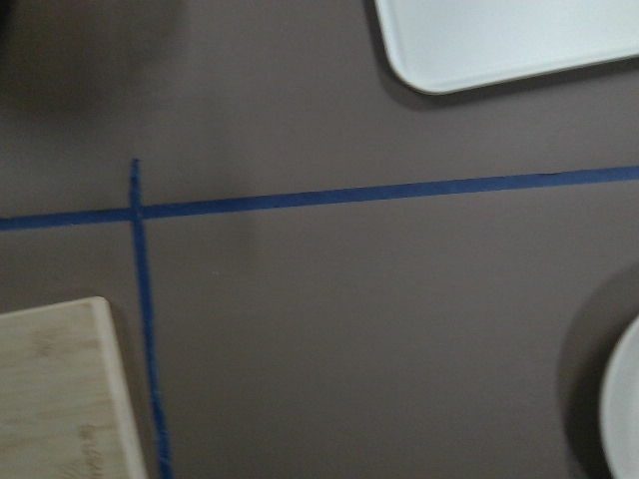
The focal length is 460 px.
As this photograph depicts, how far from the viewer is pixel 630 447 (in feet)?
1.037

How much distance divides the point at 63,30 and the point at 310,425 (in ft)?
1.115

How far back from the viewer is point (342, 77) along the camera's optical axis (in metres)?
0.335

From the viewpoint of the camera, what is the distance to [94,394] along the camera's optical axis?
1.052ft

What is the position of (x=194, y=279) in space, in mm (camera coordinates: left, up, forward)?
(90, -27, 332)

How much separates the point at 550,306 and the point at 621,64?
0.182 metres

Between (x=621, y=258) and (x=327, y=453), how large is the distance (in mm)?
248

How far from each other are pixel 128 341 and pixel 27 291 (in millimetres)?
82

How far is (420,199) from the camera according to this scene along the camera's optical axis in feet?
1.088

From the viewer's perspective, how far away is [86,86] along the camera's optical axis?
339 mm

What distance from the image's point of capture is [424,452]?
1.069 ft

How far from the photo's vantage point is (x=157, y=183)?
1.099ft

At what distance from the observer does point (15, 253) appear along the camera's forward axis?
1.102ft

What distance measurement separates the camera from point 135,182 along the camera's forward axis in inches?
13.22

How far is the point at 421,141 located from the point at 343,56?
0.273ft

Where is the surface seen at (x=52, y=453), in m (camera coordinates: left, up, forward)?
(0.183, -0.145, 0.316)

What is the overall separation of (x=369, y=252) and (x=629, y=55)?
0.761ft

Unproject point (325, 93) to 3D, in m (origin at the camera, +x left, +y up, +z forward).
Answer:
(-0.004, 0.107, 0.335)
